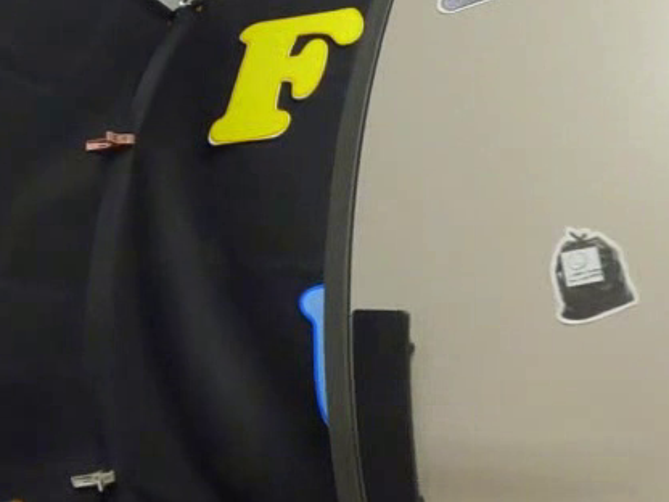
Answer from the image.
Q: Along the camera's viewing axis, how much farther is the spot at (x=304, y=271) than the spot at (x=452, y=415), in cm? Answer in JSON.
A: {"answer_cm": 66.0}
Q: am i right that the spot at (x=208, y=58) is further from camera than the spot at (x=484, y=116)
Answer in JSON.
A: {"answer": true}
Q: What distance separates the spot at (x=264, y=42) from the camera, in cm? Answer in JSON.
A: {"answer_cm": 96.4}
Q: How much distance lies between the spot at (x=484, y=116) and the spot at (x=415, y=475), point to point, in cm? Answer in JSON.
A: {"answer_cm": 20.7}
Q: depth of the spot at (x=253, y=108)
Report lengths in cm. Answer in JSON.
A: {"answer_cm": 93.7}
